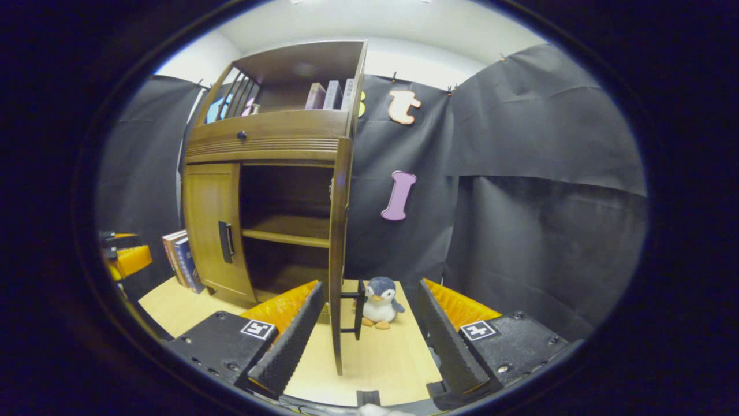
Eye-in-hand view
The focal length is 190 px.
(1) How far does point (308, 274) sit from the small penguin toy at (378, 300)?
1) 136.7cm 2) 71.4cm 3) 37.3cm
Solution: 3)
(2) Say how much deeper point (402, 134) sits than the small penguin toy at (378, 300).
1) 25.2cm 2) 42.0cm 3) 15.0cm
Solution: 2)
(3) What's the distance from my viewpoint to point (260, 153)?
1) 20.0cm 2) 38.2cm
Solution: 2)
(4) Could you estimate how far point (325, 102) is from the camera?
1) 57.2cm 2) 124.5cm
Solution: 1)
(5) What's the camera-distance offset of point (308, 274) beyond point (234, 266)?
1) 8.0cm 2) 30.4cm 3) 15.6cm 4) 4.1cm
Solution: 2)
